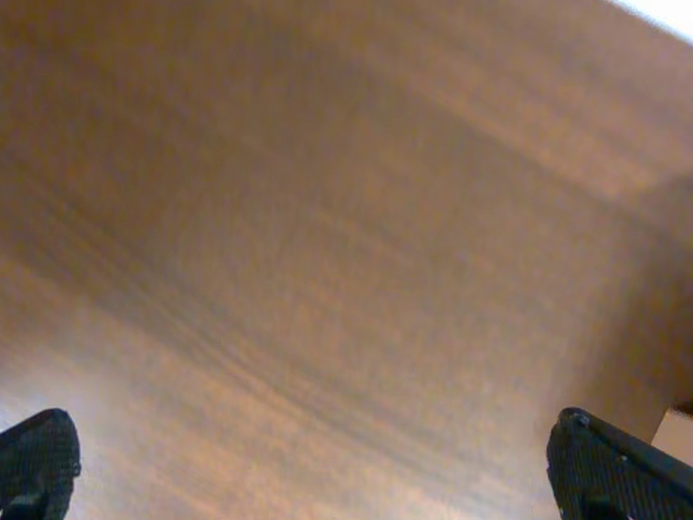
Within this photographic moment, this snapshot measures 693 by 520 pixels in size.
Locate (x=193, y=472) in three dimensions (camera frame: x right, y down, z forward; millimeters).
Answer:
(-122, 169, 377)

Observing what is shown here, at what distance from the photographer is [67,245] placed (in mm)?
378

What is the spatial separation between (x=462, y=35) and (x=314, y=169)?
0.166 metres

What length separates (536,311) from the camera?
398 mm

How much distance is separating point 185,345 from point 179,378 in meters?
0.027

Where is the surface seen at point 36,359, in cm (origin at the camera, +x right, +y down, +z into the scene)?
(-24.9, 8.0, 37.3)

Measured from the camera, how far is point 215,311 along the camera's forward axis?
0.383 meters

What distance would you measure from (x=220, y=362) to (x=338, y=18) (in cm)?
29.6

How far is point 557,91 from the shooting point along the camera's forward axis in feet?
1.334

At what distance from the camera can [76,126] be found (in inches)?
15.05

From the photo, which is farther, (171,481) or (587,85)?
(587,85)

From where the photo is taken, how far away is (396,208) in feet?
1.294

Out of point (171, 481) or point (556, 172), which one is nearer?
point (171, 481)

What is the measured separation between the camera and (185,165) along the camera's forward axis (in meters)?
0.386

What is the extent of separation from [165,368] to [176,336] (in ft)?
0.088

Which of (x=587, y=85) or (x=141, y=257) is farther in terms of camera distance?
(x=587, y=85)

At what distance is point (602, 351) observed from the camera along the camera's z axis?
401mm

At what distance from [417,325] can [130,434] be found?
24.5 cm

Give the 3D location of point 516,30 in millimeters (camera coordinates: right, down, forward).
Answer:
(139, -189, 407)

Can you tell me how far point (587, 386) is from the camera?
0.399 m

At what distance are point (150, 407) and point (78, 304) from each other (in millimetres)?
101
